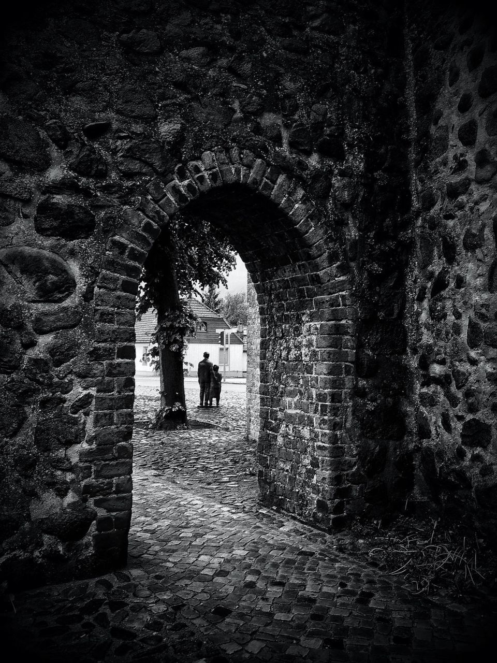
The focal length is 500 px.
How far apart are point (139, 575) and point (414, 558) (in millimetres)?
2005

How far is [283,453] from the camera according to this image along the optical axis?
4.73m

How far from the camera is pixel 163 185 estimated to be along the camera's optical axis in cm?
365

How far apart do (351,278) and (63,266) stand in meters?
2.34

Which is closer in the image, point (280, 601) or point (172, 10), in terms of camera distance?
point (280, 601)

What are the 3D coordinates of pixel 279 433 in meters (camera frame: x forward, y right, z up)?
(4.80, 0.30, -0.98)

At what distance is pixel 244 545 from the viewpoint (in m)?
4.00

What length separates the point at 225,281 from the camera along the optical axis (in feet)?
39.5

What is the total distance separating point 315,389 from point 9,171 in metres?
2.86

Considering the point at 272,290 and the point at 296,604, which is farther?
the point at 272,290

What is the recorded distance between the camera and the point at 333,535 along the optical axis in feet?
13.6

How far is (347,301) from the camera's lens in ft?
14.1

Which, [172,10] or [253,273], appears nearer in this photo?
[172,10]

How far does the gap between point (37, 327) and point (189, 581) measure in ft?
6.47

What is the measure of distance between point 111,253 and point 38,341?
0.77 metres

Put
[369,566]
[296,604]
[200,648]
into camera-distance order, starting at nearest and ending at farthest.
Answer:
[200,648]
[296,604]
[369,566]

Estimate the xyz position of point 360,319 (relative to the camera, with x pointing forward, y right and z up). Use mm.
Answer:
(4363, 972, 106)

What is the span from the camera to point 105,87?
350cm

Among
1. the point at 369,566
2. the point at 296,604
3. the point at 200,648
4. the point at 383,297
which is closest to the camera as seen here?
the point at 200,648

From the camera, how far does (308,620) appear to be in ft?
9.50

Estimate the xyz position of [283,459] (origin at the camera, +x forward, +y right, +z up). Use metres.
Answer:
(4.71, 0.33, -1.20)

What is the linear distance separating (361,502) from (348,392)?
3.11 ft

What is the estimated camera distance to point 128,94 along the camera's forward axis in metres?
3.57
